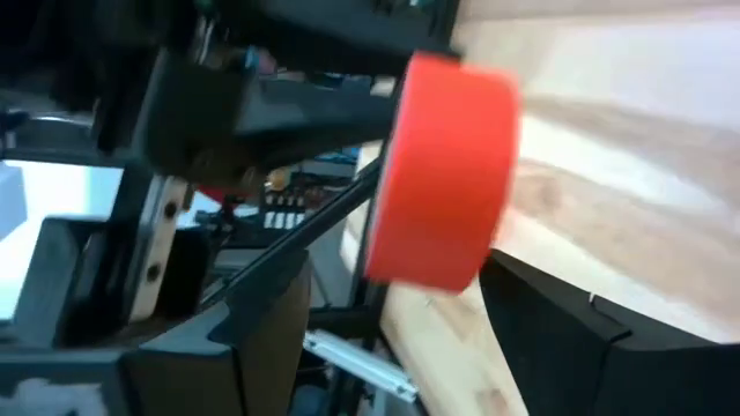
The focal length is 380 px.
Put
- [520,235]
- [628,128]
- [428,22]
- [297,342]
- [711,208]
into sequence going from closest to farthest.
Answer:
[297,342], [711,208], [628,128], [520,235], [428,22]

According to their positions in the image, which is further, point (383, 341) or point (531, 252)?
point (383, 341)

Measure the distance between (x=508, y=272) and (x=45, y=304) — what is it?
146 mm

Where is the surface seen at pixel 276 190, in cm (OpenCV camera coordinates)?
(-35.2, -6.5, 145.4)

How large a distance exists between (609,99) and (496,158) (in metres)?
0.198

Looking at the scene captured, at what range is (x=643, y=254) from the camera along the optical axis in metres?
0.203

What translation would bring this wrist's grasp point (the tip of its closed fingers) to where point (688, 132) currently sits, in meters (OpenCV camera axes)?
(0.150, -0.056, 0.078)

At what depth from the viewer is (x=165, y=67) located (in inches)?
3.93

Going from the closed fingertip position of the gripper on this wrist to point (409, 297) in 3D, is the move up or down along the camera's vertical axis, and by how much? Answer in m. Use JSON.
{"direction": "down", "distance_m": 0.085}

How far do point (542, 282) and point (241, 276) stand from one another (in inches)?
14.59

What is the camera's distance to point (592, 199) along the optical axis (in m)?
0.233

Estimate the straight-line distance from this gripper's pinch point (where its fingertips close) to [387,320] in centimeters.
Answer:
39.1

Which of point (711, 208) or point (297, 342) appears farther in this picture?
point (711, 208)

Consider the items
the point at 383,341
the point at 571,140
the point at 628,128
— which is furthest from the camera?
the point at 383,341

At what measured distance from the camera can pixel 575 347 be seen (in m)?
0.066

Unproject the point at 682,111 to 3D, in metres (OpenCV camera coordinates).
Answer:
(0.160, -0.049, 0.190)

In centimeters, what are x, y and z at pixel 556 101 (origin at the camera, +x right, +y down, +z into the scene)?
(13.2, -7.4, 26.2)

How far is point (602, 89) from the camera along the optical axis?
231mm

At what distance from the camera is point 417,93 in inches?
3.28

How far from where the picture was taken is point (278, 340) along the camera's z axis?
77 mm

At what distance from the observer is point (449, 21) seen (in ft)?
1.237

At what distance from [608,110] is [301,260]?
0.221m

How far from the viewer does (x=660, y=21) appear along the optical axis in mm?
202

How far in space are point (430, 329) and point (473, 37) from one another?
0.291m

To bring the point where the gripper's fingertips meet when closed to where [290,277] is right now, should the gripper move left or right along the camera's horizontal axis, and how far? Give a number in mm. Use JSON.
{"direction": "left", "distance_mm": 28}

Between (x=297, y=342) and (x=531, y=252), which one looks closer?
(x=297, y=342)
